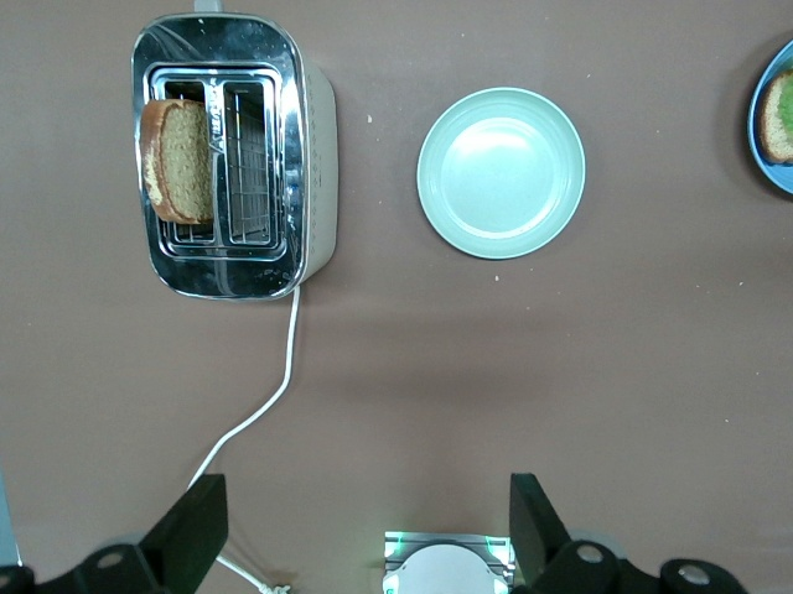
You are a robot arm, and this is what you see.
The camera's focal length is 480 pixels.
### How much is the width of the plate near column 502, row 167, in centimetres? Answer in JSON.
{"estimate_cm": 20}

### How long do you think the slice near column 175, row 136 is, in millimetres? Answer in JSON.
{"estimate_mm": 101}

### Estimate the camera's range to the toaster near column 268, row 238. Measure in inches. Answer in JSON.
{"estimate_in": 17}

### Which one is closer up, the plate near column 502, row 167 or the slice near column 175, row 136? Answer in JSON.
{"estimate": "slice"}

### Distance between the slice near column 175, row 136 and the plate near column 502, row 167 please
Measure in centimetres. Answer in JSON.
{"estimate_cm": 36}

